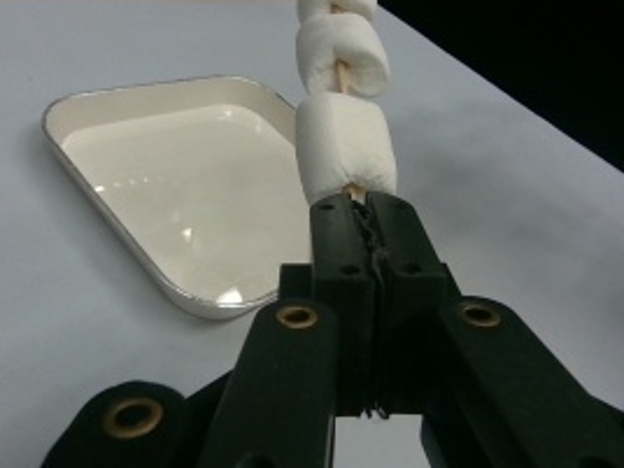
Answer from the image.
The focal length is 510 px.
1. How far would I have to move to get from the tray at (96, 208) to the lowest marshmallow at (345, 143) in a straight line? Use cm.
14.8
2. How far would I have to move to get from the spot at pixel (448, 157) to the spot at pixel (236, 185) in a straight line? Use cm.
19.3
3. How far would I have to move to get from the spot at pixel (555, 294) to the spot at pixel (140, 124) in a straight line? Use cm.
27.3
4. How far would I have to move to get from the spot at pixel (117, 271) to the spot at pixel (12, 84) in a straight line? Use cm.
14.2
